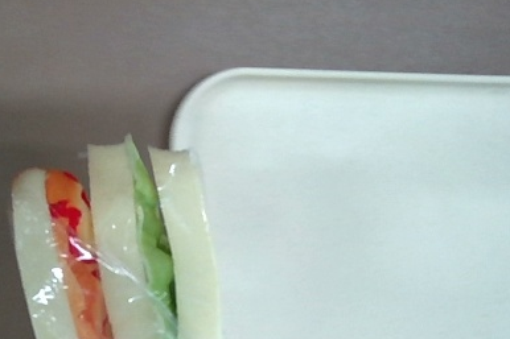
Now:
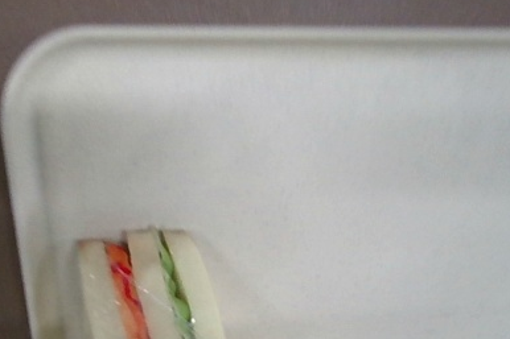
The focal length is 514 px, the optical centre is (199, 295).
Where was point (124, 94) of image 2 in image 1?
[264, 117]
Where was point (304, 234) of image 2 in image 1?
[390, 230]
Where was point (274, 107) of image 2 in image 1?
[377, 130]
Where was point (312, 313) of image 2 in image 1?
[390, 294]
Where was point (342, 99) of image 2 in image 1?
[431, 126]
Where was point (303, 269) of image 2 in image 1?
[386, 259]
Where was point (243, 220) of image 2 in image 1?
[344, 218]
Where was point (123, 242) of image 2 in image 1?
moved
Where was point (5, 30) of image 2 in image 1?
[180, 67]
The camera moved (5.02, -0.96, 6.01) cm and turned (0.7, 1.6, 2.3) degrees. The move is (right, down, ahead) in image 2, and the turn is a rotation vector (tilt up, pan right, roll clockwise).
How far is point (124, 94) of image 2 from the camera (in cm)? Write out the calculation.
In image 1: (264, 117)
Lens distortion: small
Without the rotation = (264, 117) rotated by (-0.7, -1.6, -2.3) degrees = (242, 122)
Disparity in x = 242 − 124 = 118 px
Pixels from centre = 242 − 199 = 43 px
Depth = (focal length × move right − pixels from centre × move ahead) ÷ disparity = (514 × 5.02 − 43 × 6.01) ÷ 118 = (2580.28 − 258.43) ÷ 118 = 2321.85 ÷ 118 = 19.7 cm
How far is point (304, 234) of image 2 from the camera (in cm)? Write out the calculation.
In image 1: (390, 230)
Lens distortion: small
Without the rotation = (390, 230) rotated by (-0.7, -1.6, -2.3) degrees = (371, 230)
Disparity in x = 371 − 304 = 67 px
Pixels from centre = 371 − 199 = 172 px
Depth = (focal length × move right − pixels from centre × move ahead) ÷ disparity = (514 × 5.02 − 172 × 6.01) ÷ 67 = (2580.28 − 1033.72) ÷ 67 = 1546.56 ÷ 67 = 23.1 cm
